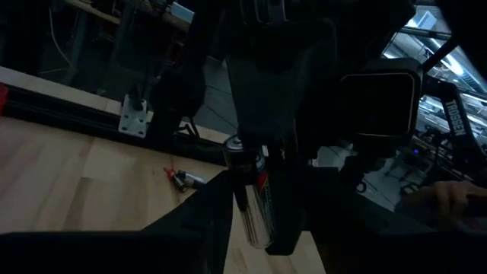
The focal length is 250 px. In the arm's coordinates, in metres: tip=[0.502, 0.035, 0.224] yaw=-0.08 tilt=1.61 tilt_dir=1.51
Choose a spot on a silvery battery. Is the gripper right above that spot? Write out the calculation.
Silvery battery: at (246, 163)
Going straight down, the gripper lands at: (268, 182)
Gap right in the image ≈ -0.016 m
Gap up in the image ≈ -0.015 m (as if seen from straight overhead; perspective puts the point's pixel above the landing spot)
Image right, in the arm's axes = (cos(yaw), sin(yaw)) = (cos(-0.08), sin(-0.08)) = (0.997, -0.080)
Image up, in the arm's axes = (-sin(yaw), cos(yaw)) = (0.080, 0.997)
Move = gap right × image right + gap up × image up = -0.016 × (0.997, -0.080) + (-0.015) × (0.080, 0.997) = (-0.017, -0.014) m
Goal = tip + move = (0.502, 0.035) + (-0.017, -0.014) = (0.485, 0.021) m
Length of the move = √((-0.017)² + (-0.014)²) = 0.022 m
Lined up (within 0.02 m)? 0.022 ≥ 0.02, so no
